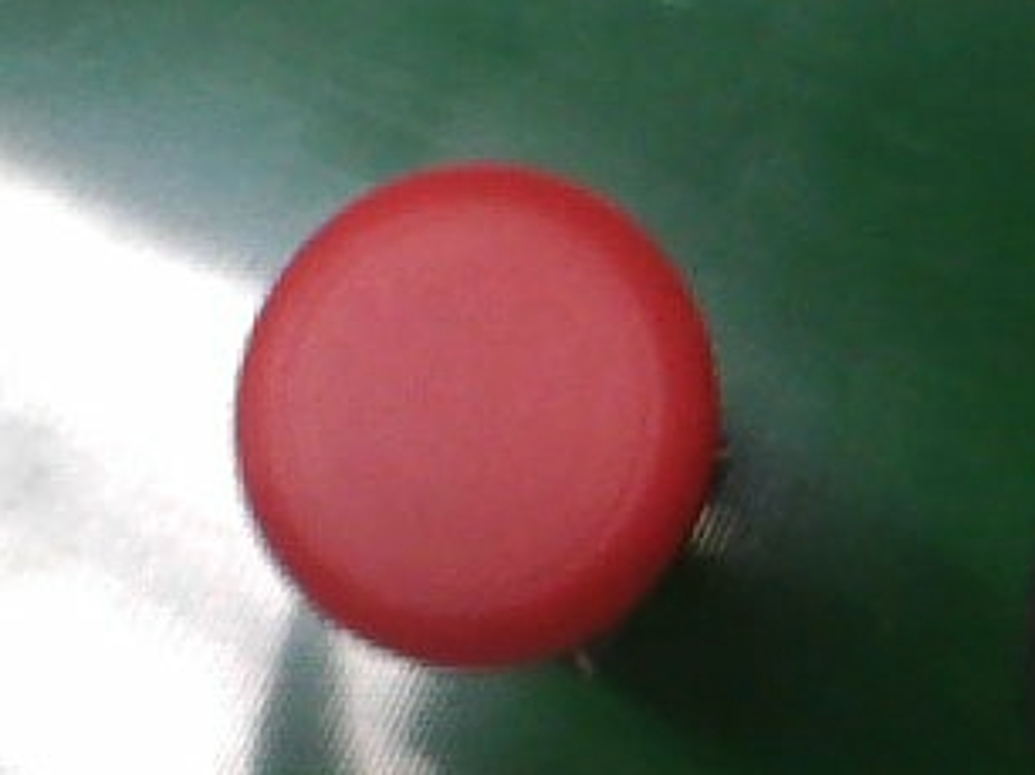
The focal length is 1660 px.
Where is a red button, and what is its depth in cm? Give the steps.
Location: (478, 373)
Edge pixels: (367, 638), (590, 193)
Size in the image = √((590 − 367)² + (638 − 193)²) = 498 px
Physical size ≈ 3.3 cm
Depth = focal length × physical size ÷ size in the image = 1660 × 3.3 ÷ 498 = 11.0 cm
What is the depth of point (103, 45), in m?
0.220
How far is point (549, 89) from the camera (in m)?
0.213
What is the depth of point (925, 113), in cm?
20.7
